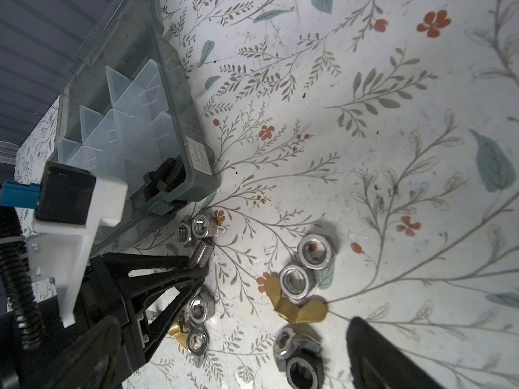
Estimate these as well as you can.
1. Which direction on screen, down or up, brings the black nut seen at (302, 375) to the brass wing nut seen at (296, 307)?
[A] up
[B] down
A
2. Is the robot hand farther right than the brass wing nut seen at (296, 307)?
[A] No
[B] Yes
A
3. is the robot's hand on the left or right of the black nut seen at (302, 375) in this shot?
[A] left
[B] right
A
